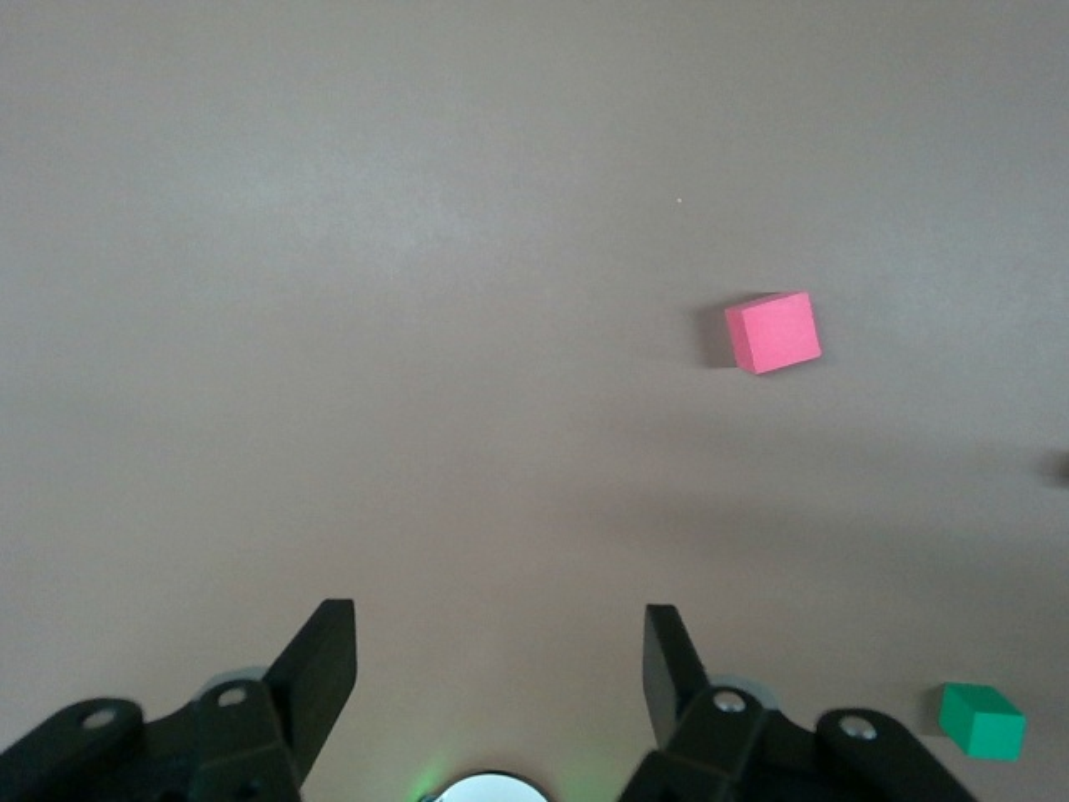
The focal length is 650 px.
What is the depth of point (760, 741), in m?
0.104
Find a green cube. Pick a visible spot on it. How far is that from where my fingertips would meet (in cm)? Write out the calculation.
Where the fingertips would meet: pixel (499, 653), depth ~ 16.4 cm
Green cube: pixel (977, 717), depth ~ 63.2 cm
Ahead = object depth - fingertip depth = 63.2 - 16.4 = 46.8 cm
Right of the fingertips ~ 44.2 cm
Down from the fingertips ~ 24.3 cm
Distance = sqrt(ahead**2 + right**2 + down**2) = sqrt(46.8**2 + 44.2**2 + 24.3**2) = 68.8 cm
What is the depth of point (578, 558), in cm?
67.0
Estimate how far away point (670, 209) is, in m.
0.611
